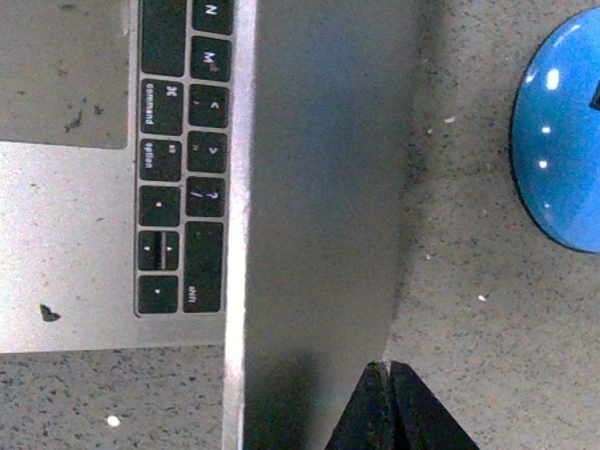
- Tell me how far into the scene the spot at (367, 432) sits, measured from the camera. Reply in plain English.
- 3.0 inches, roughly.
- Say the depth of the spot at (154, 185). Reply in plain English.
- About 8.9 inches from the camera.
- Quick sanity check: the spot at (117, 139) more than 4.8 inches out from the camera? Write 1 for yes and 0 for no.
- 1
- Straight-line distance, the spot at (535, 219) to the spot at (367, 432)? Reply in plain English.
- About 9.9 inches, straight-line.
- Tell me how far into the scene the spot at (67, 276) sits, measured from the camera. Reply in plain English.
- Approximately 8.7 inches.
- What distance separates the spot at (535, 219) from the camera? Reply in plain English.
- It's 11.5 inches away.
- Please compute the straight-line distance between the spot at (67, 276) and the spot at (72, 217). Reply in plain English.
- That's roughly 1.0 inches.
